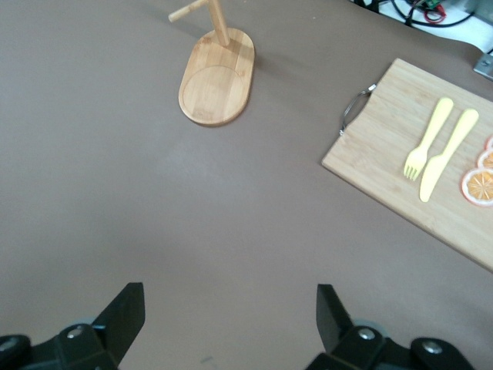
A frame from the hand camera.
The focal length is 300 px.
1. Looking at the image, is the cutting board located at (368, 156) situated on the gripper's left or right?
Right
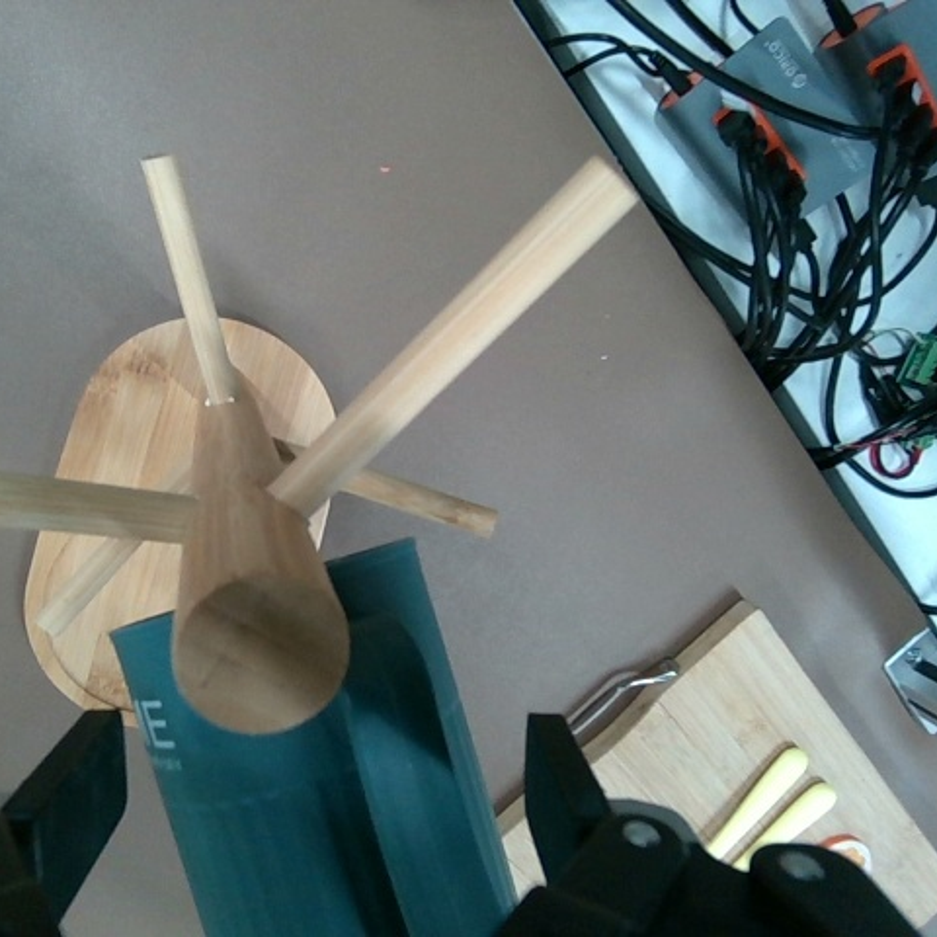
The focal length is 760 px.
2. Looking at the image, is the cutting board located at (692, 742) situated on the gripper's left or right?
Right
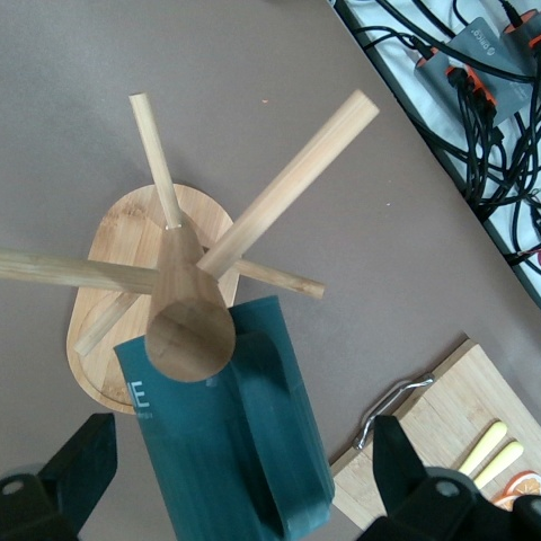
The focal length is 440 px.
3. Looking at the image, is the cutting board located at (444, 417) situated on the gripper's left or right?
Right
